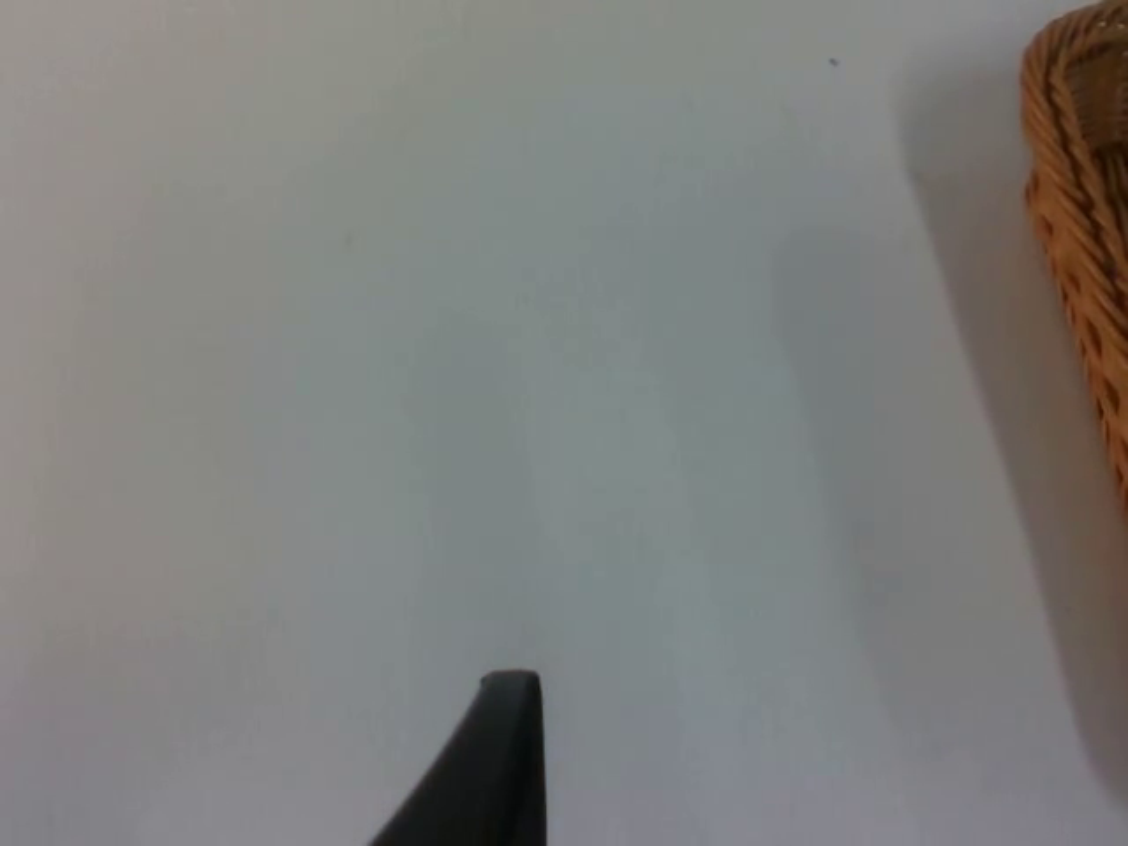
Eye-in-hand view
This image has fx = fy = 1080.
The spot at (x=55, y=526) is 0 mm above the work surface.
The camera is 386 mm above the work surface.
